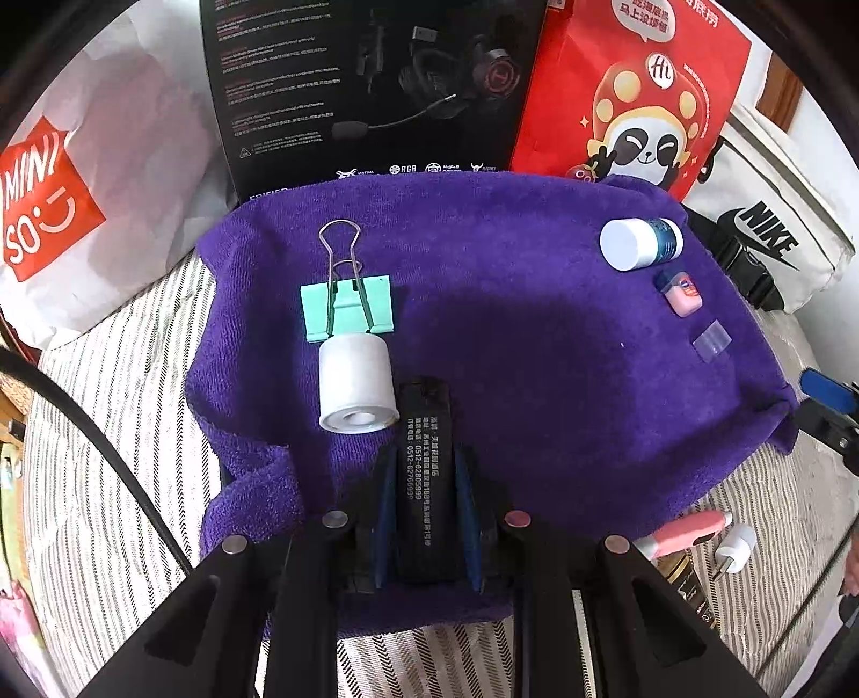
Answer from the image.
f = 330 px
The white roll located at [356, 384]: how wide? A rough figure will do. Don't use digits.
three centimetres
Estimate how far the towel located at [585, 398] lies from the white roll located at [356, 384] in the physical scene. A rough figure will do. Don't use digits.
eleven centimetres
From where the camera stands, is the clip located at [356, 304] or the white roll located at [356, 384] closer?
the white roll
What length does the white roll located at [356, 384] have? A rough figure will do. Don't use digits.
four centimetres
